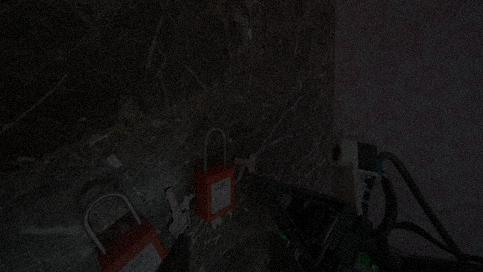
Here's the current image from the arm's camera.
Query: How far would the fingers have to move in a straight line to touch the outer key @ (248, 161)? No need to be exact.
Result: 16 centimetres
